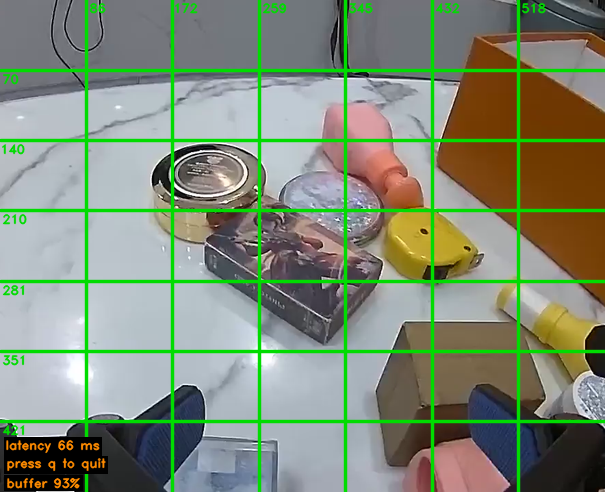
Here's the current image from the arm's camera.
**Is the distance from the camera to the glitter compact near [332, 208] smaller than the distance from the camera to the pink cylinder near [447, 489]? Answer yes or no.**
no

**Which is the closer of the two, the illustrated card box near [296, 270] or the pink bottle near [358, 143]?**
the illustrated card box

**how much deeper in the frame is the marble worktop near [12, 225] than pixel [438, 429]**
around 4.6 inches

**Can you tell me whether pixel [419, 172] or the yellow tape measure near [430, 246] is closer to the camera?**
the yellow tape measure near [430, 246]

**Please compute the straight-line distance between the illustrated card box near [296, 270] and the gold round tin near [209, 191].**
around 3.1 inches

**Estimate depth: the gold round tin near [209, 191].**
around 12.0 inches

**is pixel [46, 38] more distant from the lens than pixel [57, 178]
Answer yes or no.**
yes

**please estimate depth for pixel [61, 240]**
around 12.0 inches

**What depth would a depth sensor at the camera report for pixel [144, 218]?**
around 12.8 inches

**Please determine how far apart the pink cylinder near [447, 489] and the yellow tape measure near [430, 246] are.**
around 6.4 inches

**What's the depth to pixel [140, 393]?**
around 9.3 inches

